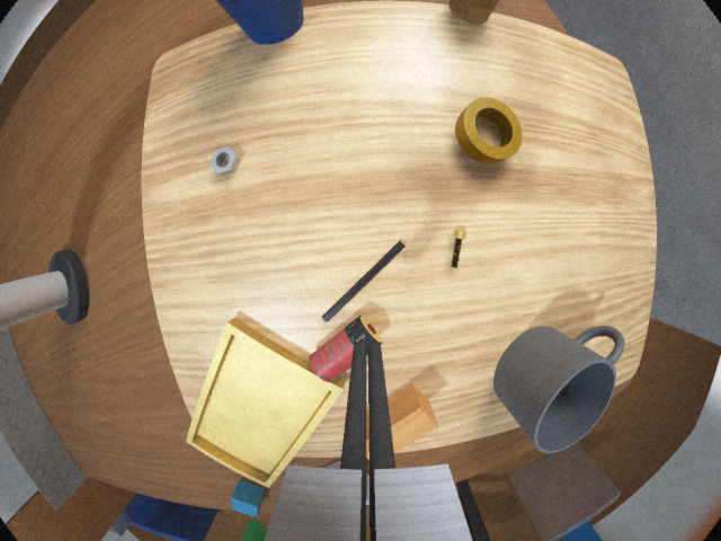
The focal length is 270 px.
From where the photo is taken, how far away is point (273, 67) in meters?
0.172

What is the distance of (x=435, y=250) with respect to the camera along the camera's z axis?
0.640ft

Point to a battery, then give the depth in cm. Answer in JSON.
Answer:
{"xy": [341, 349], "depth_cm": 18.0}

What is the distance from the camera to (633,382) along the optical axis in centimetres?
106.3

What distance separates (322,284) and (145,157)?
0.208m

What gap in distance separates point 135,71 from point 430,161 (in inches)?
12.92

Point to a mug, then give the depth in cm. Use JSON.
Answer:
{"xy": [545, 374], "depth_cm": 15.1}

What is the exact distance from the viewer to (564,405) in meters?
0.181

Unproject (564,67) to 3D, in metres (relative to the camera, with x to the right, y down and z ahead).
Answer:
(0.211, -0.209, 0.166)

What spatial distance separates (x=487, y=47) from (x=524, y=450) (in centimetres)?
42.4

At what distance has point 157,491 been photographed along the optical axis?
254mm

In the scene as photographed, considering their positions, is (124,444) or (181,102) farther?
(124,444)

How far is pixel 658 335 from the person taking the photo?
101.5 cm

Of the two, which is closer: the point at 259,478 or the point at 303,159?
the point at 303,159

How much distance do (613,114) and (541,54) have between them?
0.362 ft

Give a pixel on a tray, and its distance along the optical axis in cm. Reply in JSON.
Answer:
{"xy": [258, 405], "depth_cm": 21.2}

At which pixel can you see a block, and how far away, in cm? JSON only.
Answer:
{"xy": [407, 417], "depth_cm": 17.5}

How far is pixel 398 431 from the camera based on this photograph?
176 mm

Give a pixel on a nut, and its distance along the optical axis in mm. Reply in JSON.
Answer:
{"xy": [220, 159], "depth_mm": 180}

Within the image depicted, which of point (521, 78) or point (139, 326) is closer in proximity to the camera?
point (521, 78)

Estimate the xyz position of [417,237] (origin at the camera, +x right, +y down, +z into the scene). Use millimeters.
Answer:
(41, -24, 194)

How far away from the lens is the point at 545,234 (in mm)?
193

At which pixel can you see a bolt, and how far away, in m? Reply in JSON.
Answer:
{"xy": [457, 247], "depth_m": 0.187}
